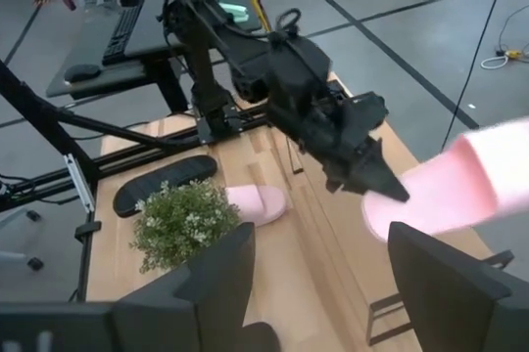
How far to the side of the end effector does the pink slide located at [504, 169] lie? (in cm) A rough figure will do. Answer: 22 centimeters right
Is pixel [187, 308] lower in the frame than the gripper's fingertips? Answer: yes
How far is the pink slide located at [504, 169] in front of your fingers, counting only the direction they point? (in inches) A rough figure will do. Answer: 9 inches
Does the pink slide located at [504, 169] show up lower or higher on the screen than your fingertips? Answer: higher
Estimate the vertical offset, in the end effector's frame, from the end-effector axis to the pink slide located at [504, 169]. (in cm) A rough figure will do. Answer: 6 centimeters down
